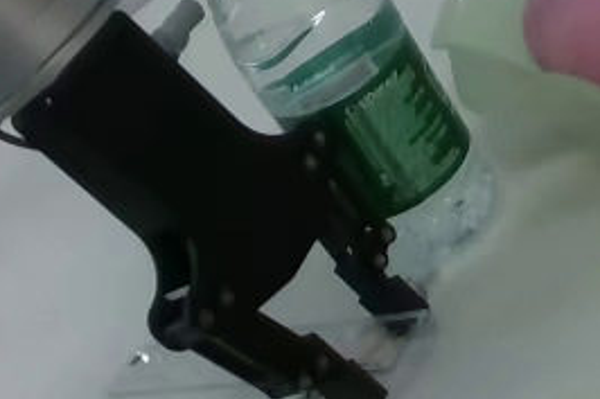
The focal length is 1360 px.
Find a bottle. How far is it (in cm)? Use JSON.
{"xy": [319, 41], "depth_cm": 46.7}
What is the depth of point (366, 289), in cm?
48.2
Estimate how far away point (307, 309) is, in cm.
53.9
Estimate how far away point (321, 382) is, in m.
0.455
